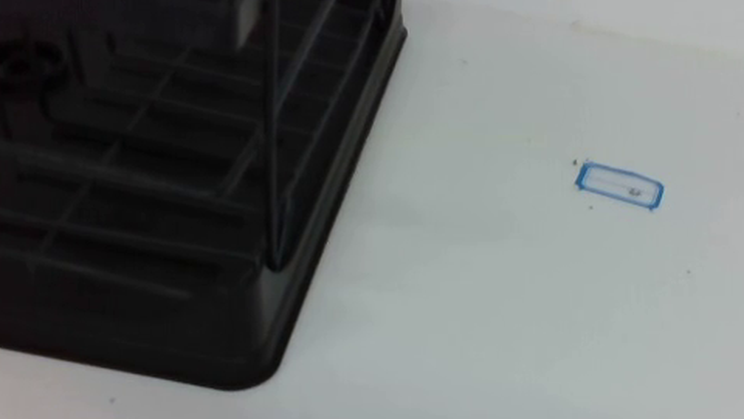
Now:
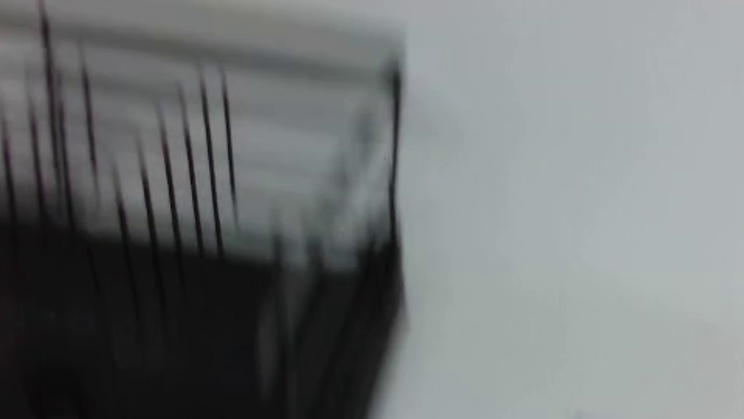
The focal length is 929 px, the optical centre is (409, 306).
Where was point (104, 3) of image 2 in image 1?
out of view
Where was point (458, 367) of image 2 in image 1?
[458, 93]
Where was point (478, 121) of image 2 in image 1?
out of view
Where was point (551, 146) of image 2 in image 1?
out of view
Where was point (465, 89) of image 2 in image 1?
out of view
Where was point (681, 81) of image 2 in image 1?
out of view
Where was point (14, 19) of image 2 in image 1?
out of view
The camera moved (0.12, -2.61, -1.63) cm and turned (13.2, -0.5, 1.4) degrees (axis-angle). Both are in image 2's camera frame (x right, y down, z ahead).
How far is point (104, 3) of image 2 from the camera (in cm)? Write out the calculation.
Match in image 1: out of view, so can't triangulate
Depth ≈ 53.4 cm
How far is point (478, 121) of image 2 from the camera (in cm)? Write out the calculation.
Match in image 1: out of view, so can't triangulate
Depth ≈ 51.1 cm
